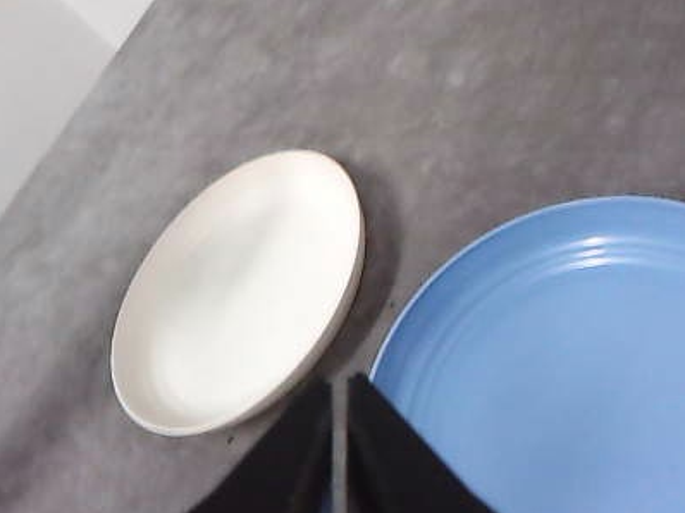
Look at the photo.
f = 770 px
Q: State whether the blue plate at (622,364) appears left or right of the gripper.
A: Right.
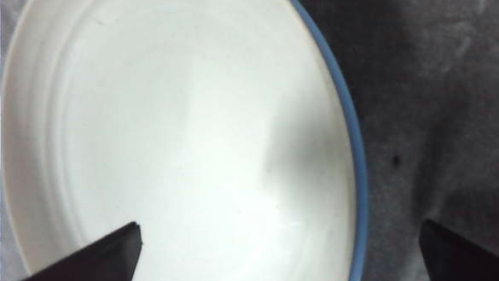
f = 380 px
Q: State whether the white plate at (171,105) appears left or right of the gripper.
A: Left.
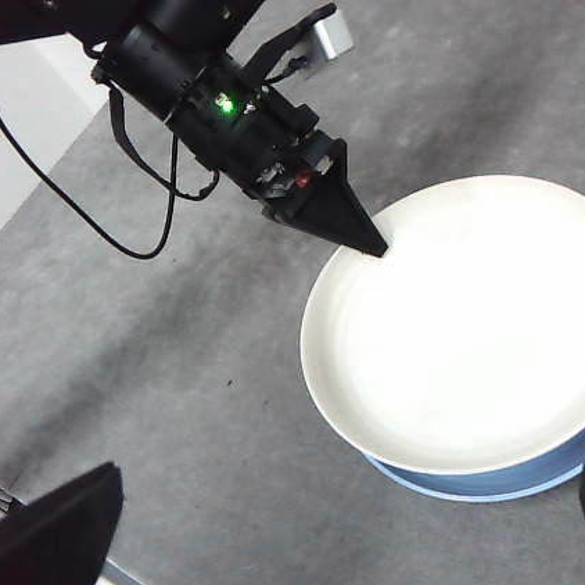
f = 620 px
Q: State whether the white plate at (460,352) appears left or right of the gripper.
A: Right.
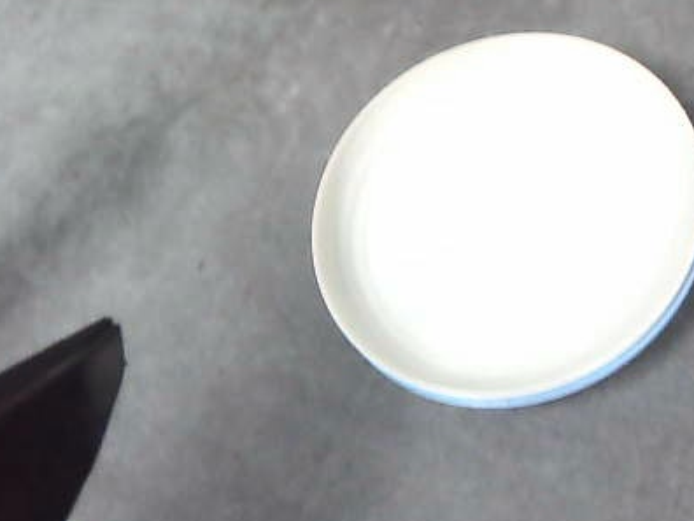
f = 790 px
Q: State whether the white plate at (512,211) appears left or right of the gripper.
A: Right.
